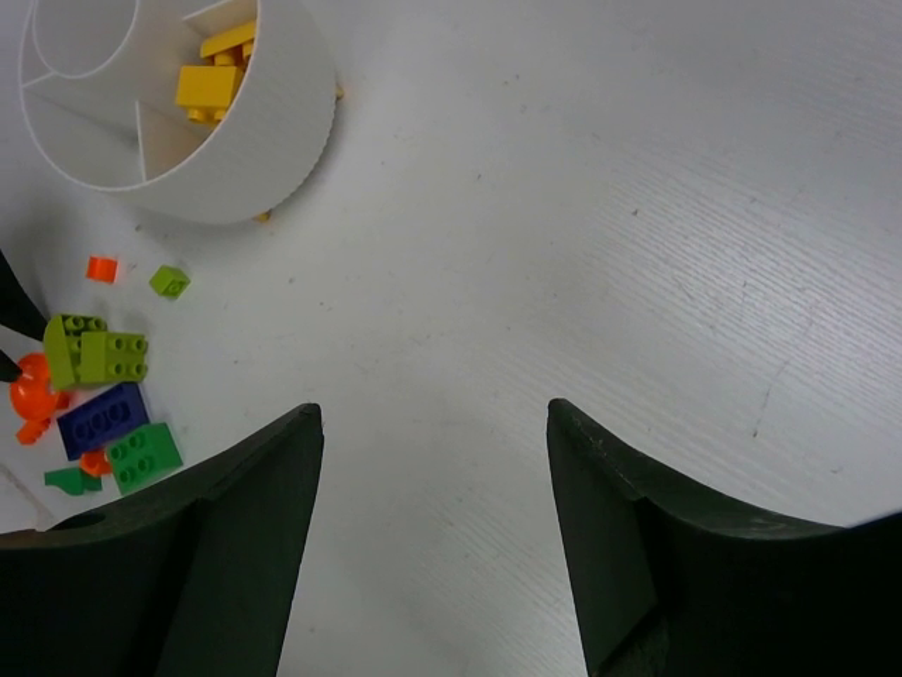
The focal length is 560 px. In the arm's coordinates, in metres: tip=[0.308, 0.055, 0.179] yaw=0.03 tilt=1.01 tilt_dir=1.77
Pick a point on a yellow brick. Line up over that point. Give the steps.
Yellow brick: pixel (245, 31)
Spot straight below the gripper: (524, 409)
Gap right in the image ≈ -0.110 m
Gap up in the image ≈ 0.176 m
Image right, in the arm's axes = (cos(yaw), sin(yaw)) = (cos(0.03), sin(0.03)) = (1.000, 0.030)
Image up, in the arm's axes = (-sin(yaw), cos(yaw)) = (-0.030, 1.000)
Move = gap right × image right + gap up × image up = -0.110 × (1.000, 0.030) + 0.176 × (-0.030, 1.000) = (-0.115, 0.173) m
New position = tip + move = (0.308, 0.055) + (-0.115, 0.173) = (0.193, 0.228) m
Length of the move = √((-0.115)² + 0.173²) = 0.208 m
Lined up before the move (within 0.02 m)? 0.208 ≥ 0.02, so no
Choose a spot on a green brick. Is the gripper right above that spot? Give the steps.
Green brick: pixel (143, 457)
Spot straight below the gripper: (524, 409)
Gap right in the image ≈ -0.236 m
Gap up in the image ≈ -0.027 m
Image right, in the arm's axes = (cos(yaw), sin(yaw)) = (cos(0.03), sin(0.03)) = (1.000, 0.030)
Image up, in the arm's axes = (-sin(yaw), cos(yaw)) = (-0.030, 1.000)
Move = gap right × image right + gap up × image up = -0.236 × (1.000, 0.030) + (-0.027) × (-0.030, 1.000) = (-0.235, -0.034) m
New position = tip + move = (0.308, 0.055) + (-0.235, -0.034) = (0.073, 0.021) m
Length of the move = √((-0.235)² + (-0.034)²) = 0.237 m
Lined up (within 0.02 m)? 0.237 ≥ 0.02, so no
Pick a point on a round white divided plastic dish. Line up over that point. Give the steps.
Round white divided plastic dish: pixel (114, 99)
Spot straight below the gripper: (524, 409)
Gap right in the image ≈ -0.176 m
Gap up in the image ≈ 0.149 m
Image right, in the arm's axes = (cos(yaw), sin(yaw)) = (cos(0.03), sin(0.03)) = (1.000, 0.030)
Image up, in the arm's axes = (-sin(yaw), cos(yaw)) = (-0.030, 1.000)
Move = gap right × image right + gap up × image up = -0.176 × (1.000, 0.030) + 0.149 × (-0.030, 1.000) = (-0.180, 0.144) m
New position = tip + move = (0.308, 0.055) + (-0.180, 0.144) = (0.128, 0.199) m
Length of the move = √((-0.180)² + 0.144²) = 0.231 m
Lined up before the move (within 0.02 m)? 0.231 ≥ 0.02, so no
